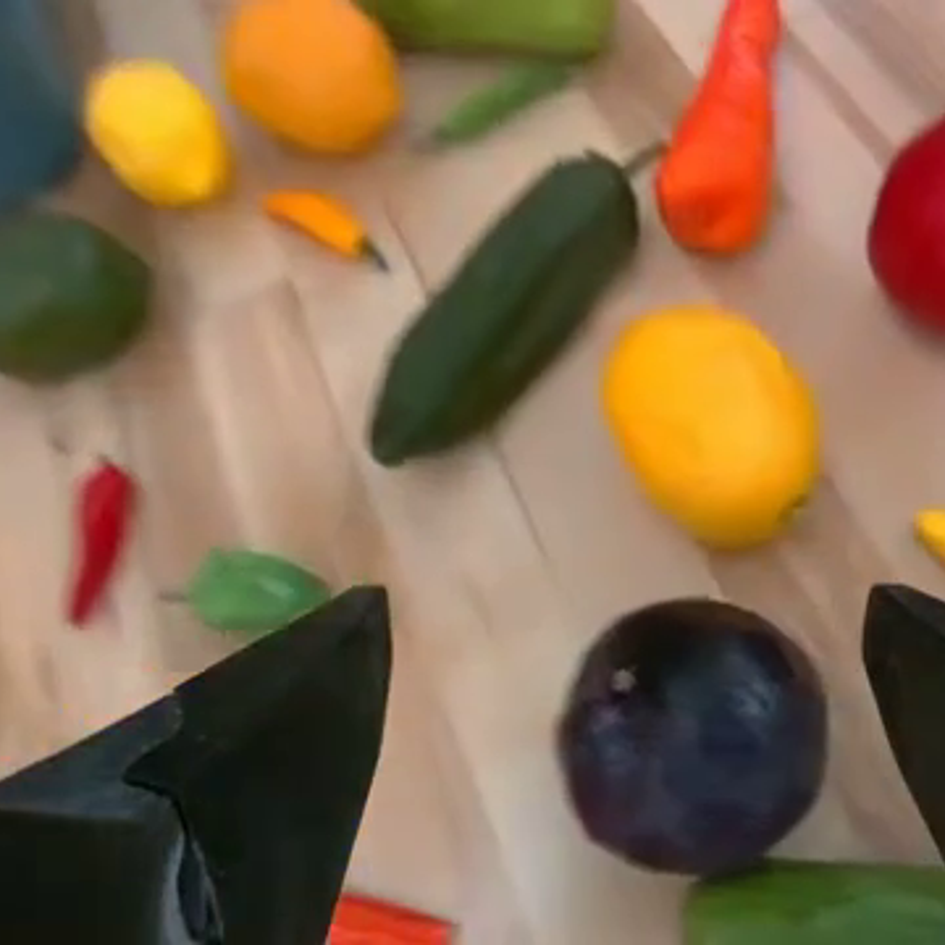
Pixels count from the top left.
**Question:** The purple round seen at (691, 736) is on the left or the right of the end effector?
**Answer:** right

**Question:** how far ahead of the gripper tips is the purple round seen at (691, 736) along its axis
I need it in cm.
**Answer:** about 4.7 cm

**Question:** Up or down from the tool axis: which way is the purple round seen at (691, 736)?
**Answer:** down

